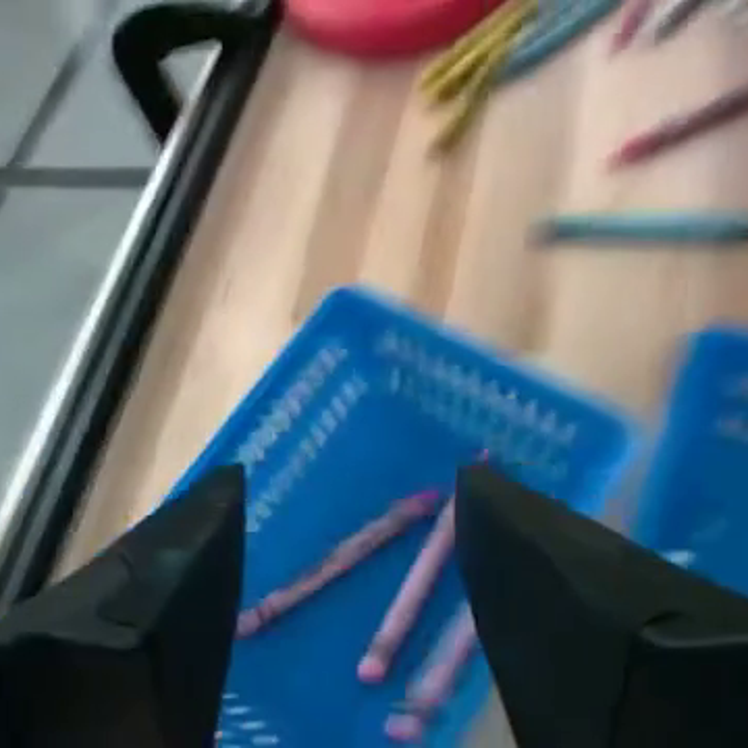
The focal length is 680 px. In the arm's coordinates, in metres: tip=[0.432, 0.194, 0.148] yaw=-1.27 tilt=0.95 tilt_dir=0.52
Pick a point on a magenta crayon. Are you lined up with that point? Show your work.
Magenta crayon: at (435, 684)
Going straight down, the gripper lands at: (448, 656)
Gap right in the picture ~ -0.005 m
Gap up in the picture ~ -0.009 m
Picture right, in the arm's axes = (cos(yaw), sin(yaw)) = (cos(-1.27), sin(-1.27)) = (0.296, -0.955)
Picture up, in the arm's axes = (-sin(yaw), cos(yaw)) = (0.955, 0.296)
Move = gap right * picture right + gap up * picture up = -0.005 * (0.296, -0.955) + (-0.009) * (0.955, 0.296) = (-0.010, 0.002) m
Goal = tip + move = (0.432, 0.194) + (-0.010, 0.002) = (0.422, 0.196) m
Distance to move = sqrt((-0.010)**2 + 0.002**2) = 0.010 m
Lined up (within 0.02 m)? 0.010 < 0.02, so yes
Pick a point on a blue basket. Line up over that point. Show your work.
Blue basket: at (383, 397)
Going straight down, the gripper lands at: (448, 656)
Gap right in the picture ~ -0.014 m
Gap up in the picture ~ 0.100 m
Picture right, in the arm's axes = (cos(yaw), sin(yaw)) = (cos(-1.27), sin(-1.27)) = (0.296, -0.955)
Picture up, in the arm's axes = (-sin(yaw), cos(yaw)) = (0.955, 0.296)
Move = gap right * picture right + gap up * picture up = -0.014 * (0.296, -0.955) + 0.100 * (0.955, 0.296) = (0.091, 0.043) m
Goal = tip + move = (0.432, 0.194) + (0.091, 0.043) = (0.523, 0.237) m
Distance to move = sqrt(0.091**2 + 0.043**2) = 0.101 m
Lined up to begin with (within 0.02 m)? 0.101 >= 0.02, so no
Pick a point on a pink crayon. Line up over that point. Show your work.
Pink crayon: at (416, 508)
Going straight down, the gripper lands at: (448, 656)
Gap right in the picture ~ -0.006 m
Gap up in the picture ~ 0.053 m
Picture right, in the arm's axes = (cos(yaw), sin(yaw)) = (cos(-1.27), sin(-1.27)) = (0.296, -0.955)
Picture up, in the arm's axes = (-sin(yaw), cos(yaw)) = (0.955, 0.296)
Move = gap right * picture right + gap up * picture up = -0.006 * (0.296, -0.955) + 0.053 * (0.955, 0.296) = (0.049, 0.021) m
Goal = tip + move = (0.432, 0.194) + (0.049, 0.021) = (0.481, 0.215) m
Distance to move = sqrt(0.049**2 + 0.021**2) = 0.053 m
Lined up to begin with (within 0.02 m)? 0.053 >= 0.02, so no
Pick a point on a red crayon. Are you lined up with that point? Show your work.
Red crayon: at (738, 102)
Going straight down, the gripper lands at: (448, 656)
Gap right in the picture ~ 0.157 m
Gap up in the picture ~ 0.222 m
Picture right, in the arm's axes = (cos(yaw), sin(yaw)) = (cos(-1.27), sin(-1.27)) = (0.296, -0.955)
Picture up, in the arm's axes = (-sin(yaw), cos(yaw)) = (0.955, 0.296)
Move = gap right * picture right + gap up * picture up = 0.157 * (0.296, -0.955) + 0.222 * (0.955, 0.296) = (0.258, -0.084) m
Goal = tip + move = (0.432, 0.194) + (0.258, -0.084) = (0.690, 0.110) m
Distance to move = sqrt(0.258**2 + (-0.084)**2) = 0.271 m
Lined up (within 0.02 m)? 0.271 >= 0.02, so no
